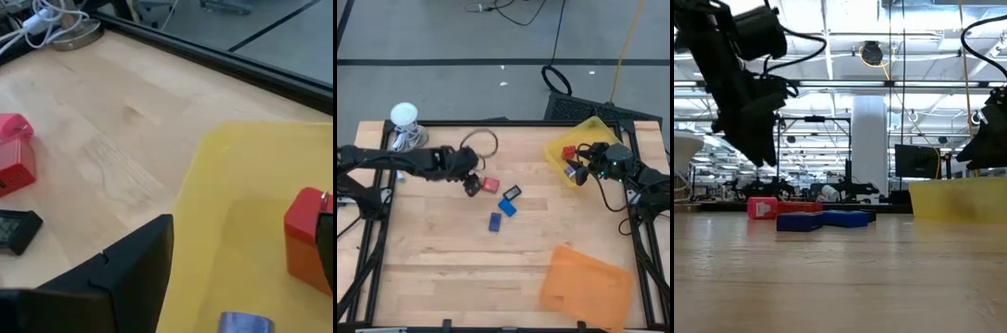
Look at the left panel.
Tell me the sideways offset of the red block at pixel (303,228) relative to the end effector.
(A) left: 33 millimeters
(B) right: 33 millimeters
B
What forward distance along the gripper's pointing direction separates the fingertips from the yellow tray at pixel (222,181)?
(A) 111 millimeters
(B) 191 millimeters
A
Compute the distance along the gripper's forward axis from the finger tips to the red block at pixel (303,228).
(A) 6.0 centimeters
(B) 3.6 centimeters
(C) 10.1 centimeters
B
